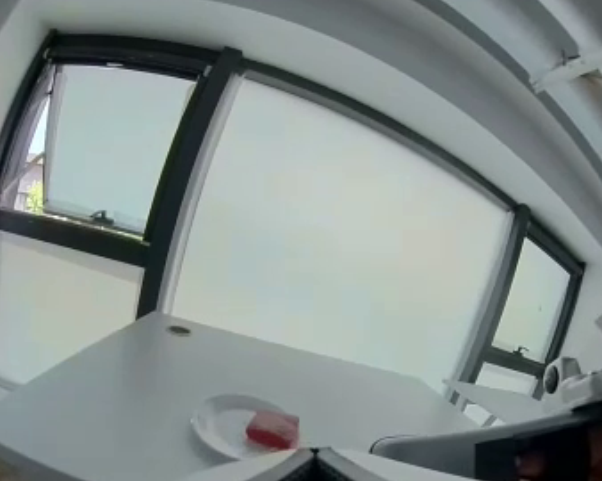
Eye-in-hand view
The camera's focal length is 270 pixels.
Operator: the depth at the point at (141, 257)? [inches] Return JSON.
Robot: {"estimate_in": 37.8}
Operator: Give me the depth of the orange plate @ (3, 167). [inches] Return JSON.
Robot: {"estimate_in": null}
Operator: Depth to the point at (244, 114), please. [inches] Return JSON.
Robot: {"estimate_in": 44.8}
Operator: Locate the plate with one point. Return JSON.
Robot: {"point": [218, 426]}
